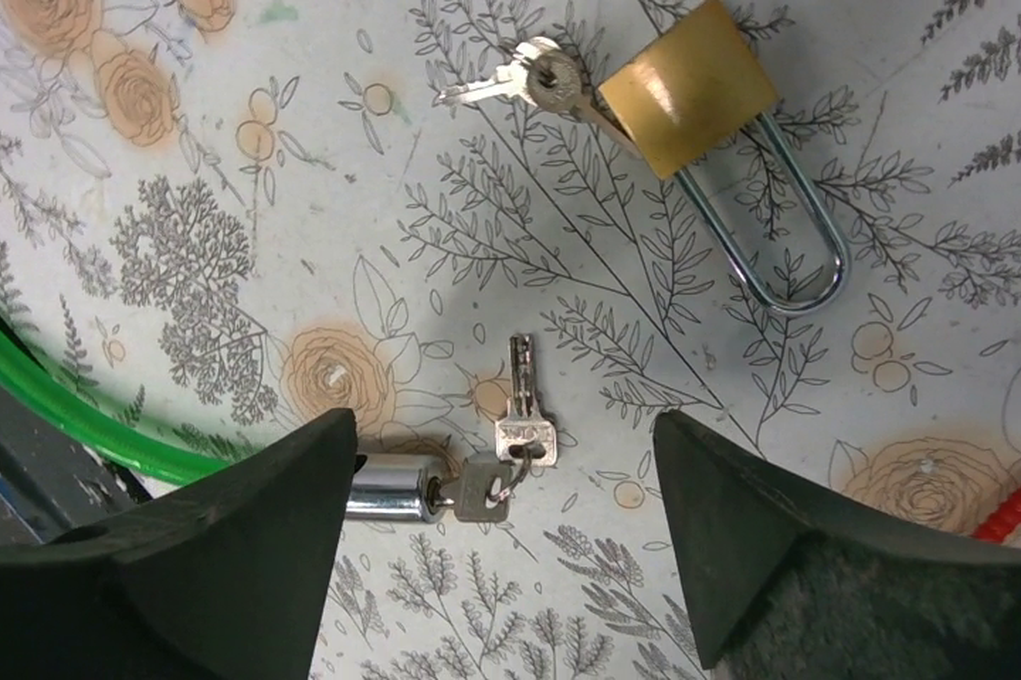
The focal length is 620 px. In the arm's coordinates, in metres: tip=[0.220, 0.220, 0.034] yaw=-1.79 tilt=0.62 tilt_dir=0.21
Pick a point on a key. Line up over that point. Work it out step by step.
Key: at (525, 432)
Where the gripper would land: (536, 379)
Error right in the picture: about -0.004 m
Error up in the picture: about -0.018 m
Picture right, in the arm's axes = (cos(yaw), sin(yaw)) = (cos(-1.79), sin(-1.79)) = (-0.217, -0.976)
Picture up, in the arm's axes = (-sin(yaw), cos(yaw)) = (0.976, -0.217)
Move = error right * picture right + error up * picture up = -0.004 * (-0.217, -0.976) + (-0.018) * (0.976, -0.217) = (-0.017, 0.008) m
Target = tip + move = (0.220, 0.220) + (-0.017, 0.008) = (0.203, 0.228) m
Length of the move = sqrt((-0.017)^2 + 0.008^2) = 0.019 m
Lined up before the move (within 0.02 m)? 0.019 < 0.02, so yes
